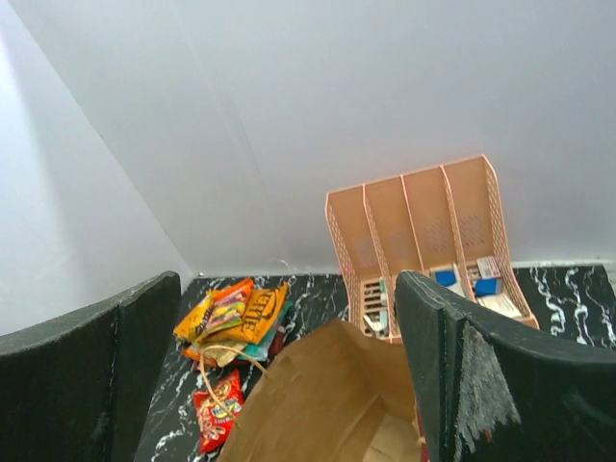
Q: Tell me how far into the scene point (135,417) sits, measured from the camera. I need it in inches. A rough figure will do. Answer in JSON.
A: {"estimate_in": 4}
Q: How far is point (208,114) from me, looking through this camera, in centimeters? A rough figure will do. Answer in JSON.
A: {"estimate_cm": 88}
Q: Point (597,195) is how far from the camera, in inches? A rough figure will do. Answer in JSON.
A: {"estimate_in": 28}
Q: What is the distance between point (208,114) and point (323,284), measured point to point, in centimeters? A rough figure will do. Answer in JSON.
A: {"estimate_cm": 51}
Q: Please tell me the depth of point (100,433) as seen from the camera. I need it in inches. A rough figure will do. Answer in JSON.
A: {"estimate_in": 3}
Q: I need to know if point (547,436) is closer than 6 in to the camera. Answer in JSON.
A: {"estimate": true}
